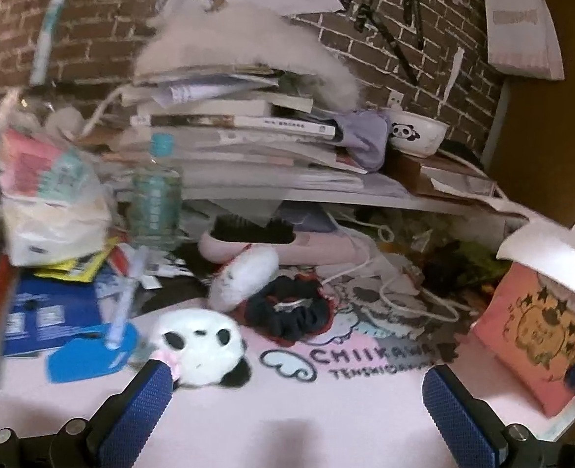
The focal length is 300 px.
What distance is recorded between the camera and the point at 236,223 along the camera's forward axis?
0.28 m

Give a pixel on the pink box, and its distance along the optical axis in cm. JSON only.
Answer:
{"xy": [545, 331], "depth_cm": 19.4}

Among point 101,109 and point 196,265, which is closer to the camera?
point 196,265

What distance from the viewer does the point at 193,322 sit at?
0.16m

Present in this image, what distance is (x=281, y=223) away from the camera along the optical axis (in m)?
0.31

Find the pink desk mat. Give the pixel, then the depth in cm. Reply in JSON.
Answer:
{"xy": [274, 440], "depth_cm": 13.6}

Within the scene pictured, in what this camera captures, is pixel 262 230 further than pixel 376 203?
No

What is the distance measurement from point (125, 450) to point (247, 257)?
0.542 ft

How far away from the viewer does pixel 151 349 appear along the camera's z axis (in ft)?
0.48

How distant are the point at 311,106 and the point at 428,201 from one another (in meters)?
0.21

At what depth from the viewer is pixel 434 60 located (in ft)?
2.09

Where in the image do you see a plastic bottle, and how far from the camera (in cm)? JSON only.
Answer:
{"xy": [154, 199], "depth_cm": 27.5}

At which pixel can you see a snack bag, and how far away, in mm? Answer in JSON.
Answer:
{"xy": [48, 199], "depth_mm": 209}

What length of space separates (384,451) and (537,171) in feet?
2.54

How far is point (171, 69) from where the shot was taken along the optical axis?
361 millimetres

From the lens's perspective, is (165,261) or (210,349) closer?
(210,349)

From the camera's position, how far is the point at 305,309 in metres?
0.21

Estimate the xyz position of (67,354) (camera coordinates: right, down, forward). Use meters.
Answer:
(-0.142, 0.070, 0.144)

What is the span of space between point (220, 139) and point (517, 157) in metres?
0.77

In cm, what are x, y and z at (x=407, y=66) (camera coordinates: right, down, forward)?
(29.1, -43.3, 63.6)

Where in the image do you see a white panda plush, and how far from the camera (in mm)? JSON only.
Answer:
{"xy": [201, 348], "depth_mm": 154}

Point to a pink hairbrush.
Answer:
[256,238]

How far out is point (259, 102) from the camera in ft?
1.12
